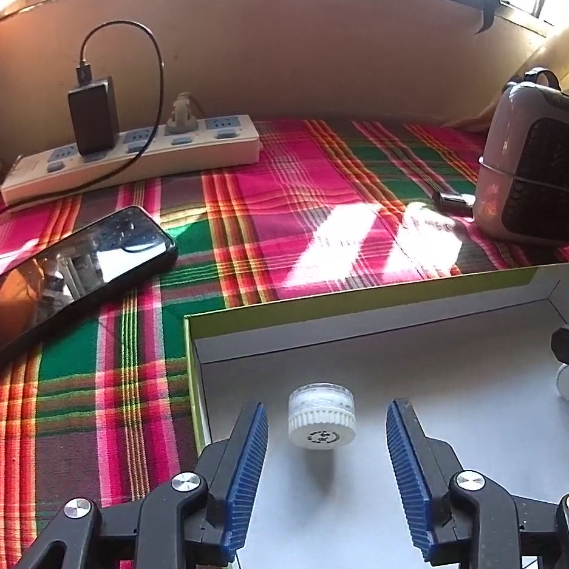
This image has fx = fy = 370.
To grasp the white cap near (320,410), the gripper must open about 2.6 cm.
